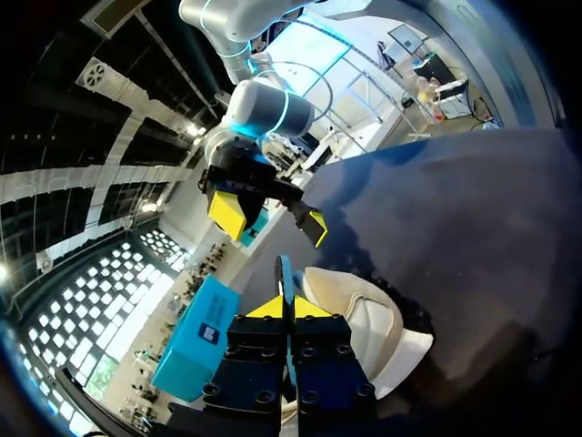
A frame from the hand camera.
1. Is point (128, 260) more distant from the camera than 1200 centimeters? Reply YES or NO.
NO
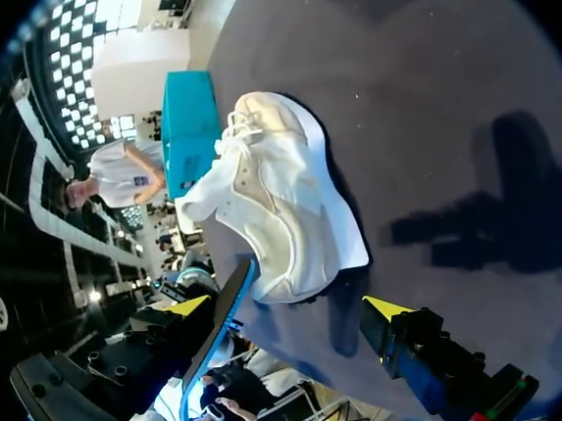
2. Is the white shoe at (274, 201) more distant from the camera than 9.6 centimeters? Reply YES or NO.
YES
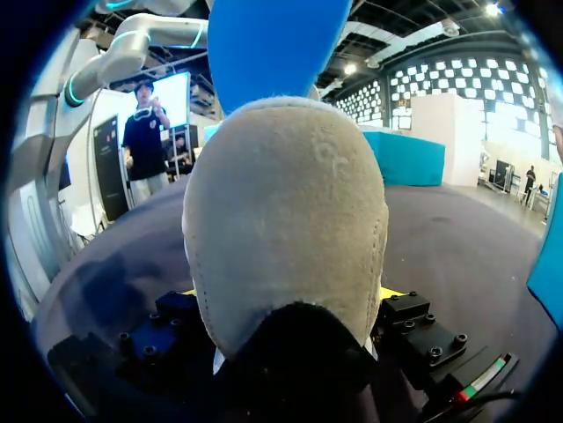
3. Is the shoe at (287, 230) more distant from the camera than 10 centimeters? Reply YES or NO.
NO
